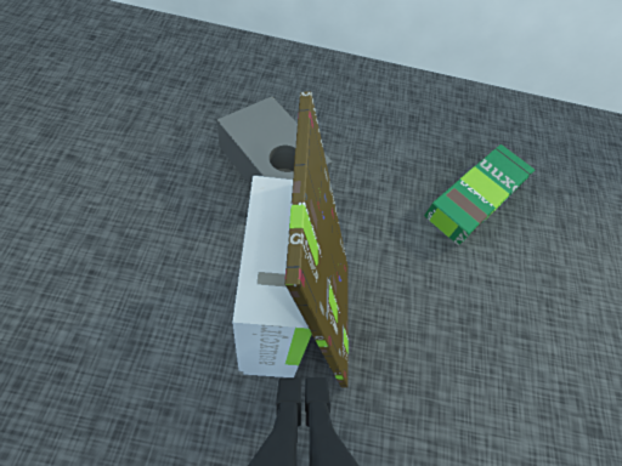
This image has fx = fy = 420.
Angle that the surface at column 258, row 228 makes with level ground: 0°
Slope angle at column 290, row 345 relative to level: 90°
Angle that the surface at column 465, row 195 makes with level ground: 0°
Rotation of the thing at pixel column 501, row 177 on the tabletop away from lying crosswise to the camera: 43°
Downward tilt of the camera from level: 59°
